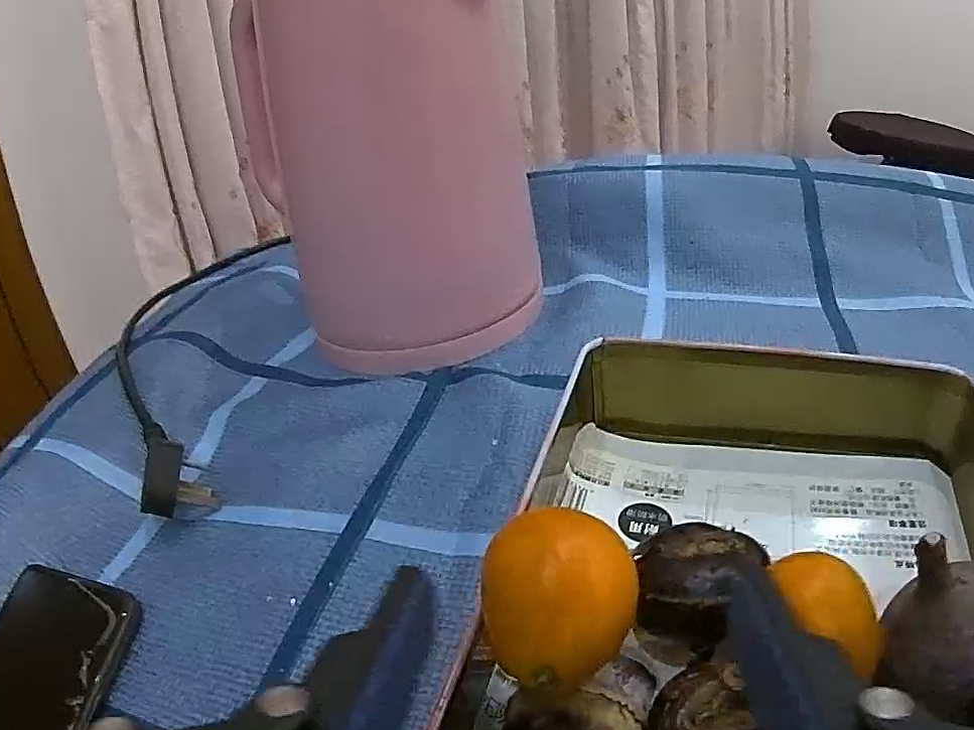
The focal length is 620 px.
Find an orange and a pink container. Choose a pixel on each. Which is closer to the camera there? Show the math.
Orange: pixel (558, 573), depth ≈ 11.6 cm
Pink container: pixel (379, 114), depth ≈ 24.0 cm
Compare the depths: 11.6 < 24.0
Closer: orange
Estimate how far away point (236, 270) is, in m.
0.39
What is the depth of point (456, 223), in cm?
28.2
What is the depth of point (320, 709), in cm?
7.5
